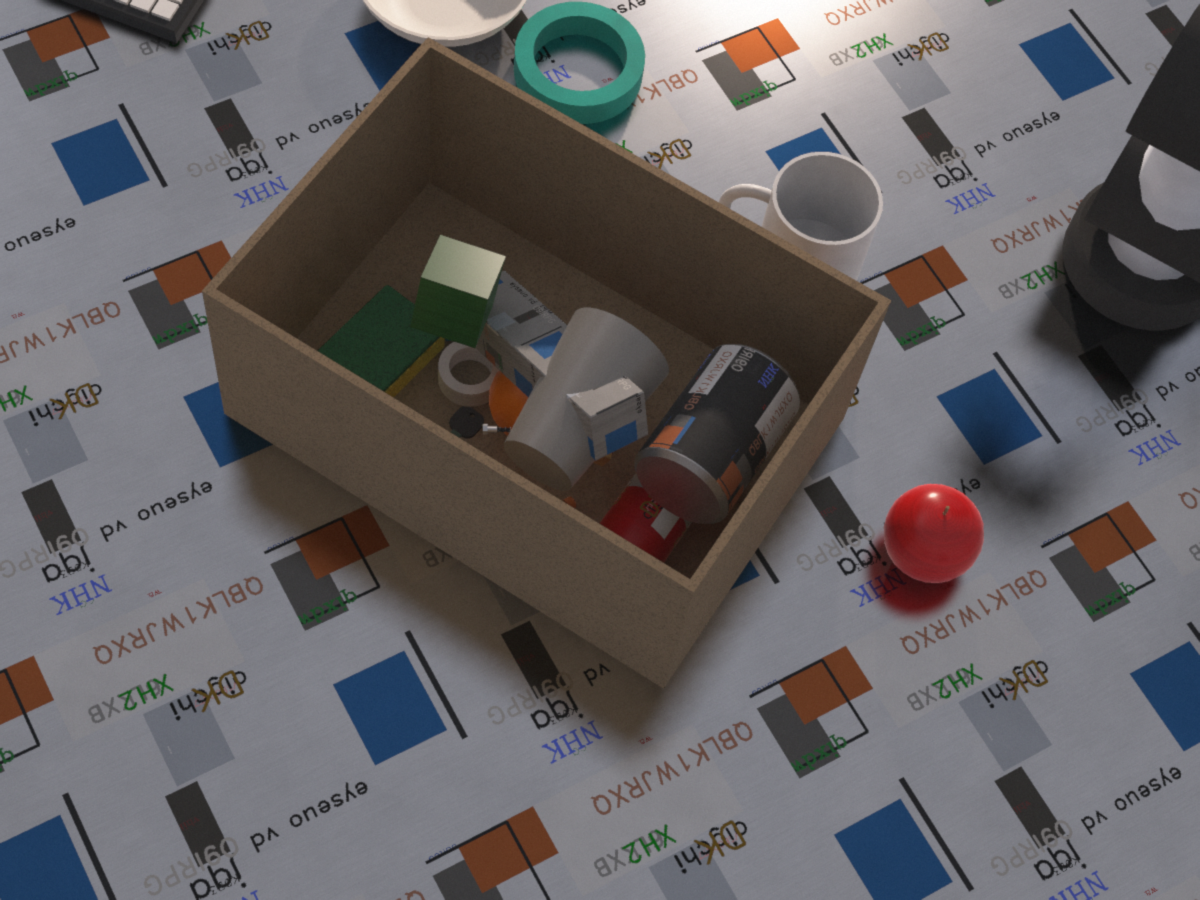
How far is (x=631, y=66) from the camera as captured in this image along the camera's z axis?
160.1 centimetres

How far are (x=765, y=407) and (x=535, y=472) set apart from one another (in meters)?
0.163

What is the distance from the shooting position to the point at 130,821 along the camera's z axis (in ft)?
4.302

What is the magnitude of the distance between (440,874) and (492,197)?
0.519m

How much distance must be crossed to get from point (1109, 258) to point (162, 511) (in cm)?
74.3

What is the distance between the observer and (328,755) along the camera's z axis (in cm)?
134.3

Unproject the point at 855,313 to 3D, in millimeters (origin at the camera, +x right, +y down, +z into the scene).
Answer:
(176, -94, 1368)

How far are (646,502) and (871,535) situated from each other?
180mm

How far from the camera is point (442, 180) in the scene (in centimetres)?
154.5

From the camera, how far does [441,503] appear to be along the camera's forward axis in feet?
4.439

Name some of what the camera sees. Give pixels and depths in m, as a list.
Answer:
- can (717, 433): 1.333 m

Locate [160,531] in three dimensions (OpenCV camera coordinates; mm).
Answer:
(-312, 58, 1408)

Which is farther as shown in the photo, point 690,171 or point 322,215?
point 690,171

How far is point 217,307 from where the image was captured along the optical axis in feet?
4.301

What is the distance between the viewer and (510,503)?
1287mm

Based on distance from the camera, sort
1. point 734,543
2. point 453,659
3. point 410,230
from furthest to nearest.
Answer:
1. point 410,230
2. point 453,659
3. point 734,543

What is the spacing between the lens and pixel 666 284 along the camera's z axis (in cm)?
147.7
